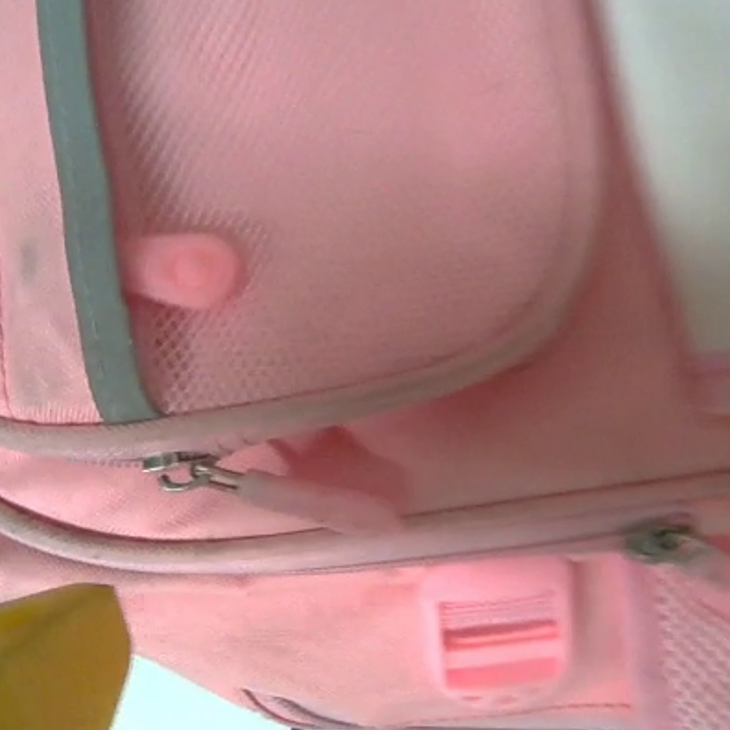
Should the hand be moved left or right to match up with the bag at (343, 177)?
Answer:
left
Say the depth of the bag at (343, 177). I need it in cm.
Answer:
13
To aim straight at the bag at (343, 177), how far up or down in the gripper's frame should the gripper travel, in cm?
Answer:
up: 4
